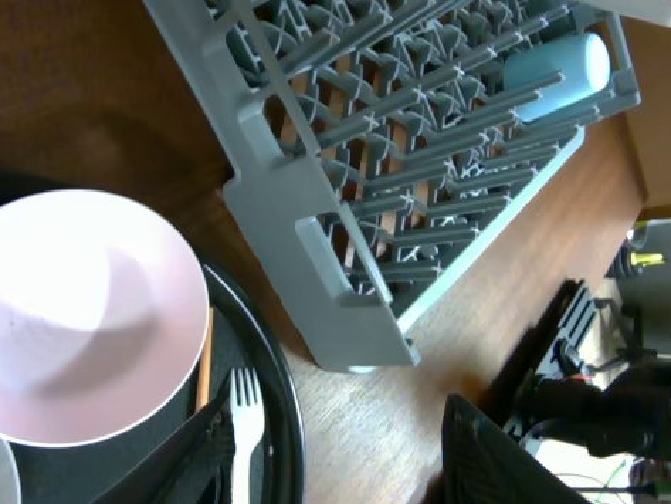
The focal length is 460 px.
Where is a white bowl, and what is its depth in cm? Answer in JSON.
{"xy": [64, 318], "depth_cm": 24.9}
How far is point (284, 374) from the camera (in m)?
0.315
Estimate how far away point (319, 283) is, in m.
0.296
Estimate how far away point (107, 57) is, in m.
0.276
